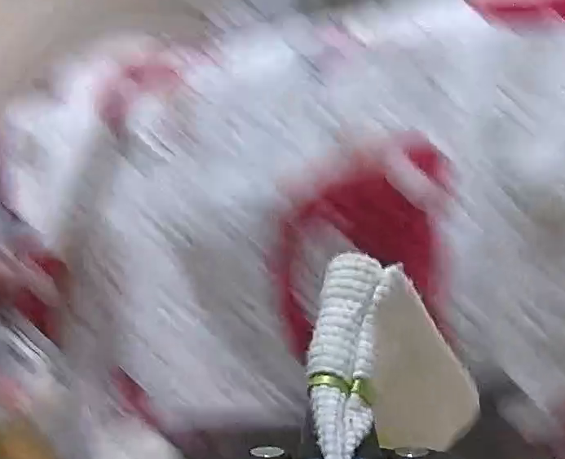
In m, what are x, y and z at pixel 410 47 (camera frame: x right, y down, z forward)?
(0.127, -0.187, 0.595)

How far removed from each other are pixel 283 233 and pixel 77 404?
0.322m

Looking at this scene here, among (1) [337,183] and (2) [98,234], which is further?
(2) [98,234]

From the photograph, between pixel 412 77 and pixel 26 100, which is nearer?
pixel 412 77

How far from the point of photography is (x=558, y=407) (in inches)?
20.37

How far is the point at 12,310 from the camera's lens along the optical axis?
0.658 meters

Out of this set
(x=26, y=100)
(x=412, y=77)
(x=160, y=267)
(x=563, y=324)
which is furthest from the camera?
(x=26, y=100)

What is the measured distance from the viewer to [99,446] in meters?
0.618

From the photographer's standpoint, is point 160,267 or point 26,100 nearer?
point 160,267

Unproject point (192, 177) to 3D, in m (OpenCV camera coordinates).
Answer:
(-0.105, -0.061, 0.703)

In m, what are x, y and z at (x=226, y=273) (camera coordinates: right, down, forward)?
(-0.063, 0.048, 0.675)

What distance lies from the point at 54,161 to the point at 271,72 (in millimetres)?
331

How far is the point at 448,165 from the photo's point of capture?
558mm

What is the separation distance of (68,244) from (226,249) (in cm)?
22.9

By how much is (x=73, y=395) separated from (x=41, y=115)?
1.423 feet

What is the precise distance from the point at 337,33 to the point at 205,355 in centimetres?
39.1

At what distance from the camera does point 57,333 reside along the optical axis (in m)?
0.739

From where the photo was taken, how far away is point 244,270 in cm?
66.4

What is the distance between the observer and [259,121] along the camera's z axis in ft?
2.204

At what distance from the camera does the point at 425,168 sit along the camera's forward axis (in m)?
0.569

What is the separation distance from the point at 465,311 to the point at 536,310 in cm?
6.7

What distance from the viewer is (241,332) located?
67.4 cm

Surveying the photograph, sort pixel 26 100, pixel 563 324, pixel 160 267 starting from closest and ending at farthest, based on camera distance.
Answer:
pixel 563 324, pixel 160 267, pixel 26 100
